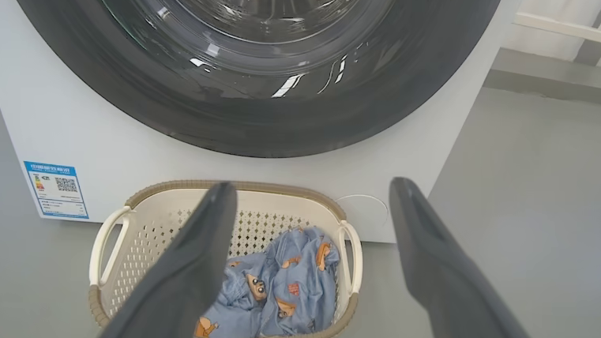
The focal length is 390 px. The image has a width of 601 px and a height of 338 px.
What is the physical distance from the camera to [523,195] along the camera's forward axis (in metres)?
0.85

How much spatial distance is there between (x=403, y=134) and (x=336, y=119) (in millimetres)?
118

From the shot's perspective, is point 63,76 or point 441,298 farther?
point 63,76

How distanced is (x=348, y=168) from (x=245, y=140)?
0.532 feet

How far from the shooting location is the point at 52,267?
0.58 m

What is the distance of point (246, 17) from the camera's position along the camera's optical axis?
446 millimetres

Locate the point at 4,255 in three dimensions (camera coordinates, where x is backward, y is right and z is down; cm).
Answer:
(-58.4, -41.6, 12.1)

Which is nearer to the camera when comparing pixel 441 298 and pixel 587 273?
pixel 441 298

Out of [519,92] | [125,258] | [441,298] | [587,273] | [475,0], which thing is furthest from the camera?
[519,92]

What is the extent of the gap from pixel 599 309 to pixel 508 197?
25.9 cm

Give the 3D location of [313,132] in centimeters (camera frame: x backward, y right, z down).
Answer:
(-46.3, 1.5, -4.4)

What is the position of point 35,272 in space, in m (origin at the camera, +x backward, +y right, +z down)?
(-0.573, -0.363, 0.141)

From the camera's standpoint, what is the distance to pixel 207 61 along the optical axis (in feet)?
1.47

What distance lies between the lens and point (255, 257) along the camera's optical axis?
0.58 m

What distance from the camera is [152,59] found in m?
0.42

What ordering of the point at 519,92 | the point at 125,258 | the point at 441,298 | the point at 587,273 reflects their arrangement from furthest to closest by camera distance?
1. the point at 519,92
2. the point at 587,273
3. the point at 125,258
4. the point at 441,298

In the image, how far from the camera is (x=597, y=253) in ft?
2.44

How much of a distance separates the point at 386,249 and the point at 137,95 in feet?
1.53

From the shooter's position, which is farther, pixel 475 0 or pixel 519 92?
pixel 519 92

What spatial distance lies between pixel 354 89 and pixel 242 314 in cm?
29.6

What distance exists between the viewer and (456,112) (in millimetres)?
496

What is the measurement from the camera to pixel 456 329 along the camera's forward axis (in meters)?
0.07

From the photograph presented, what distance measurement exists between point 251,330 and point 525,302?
0.45 meters
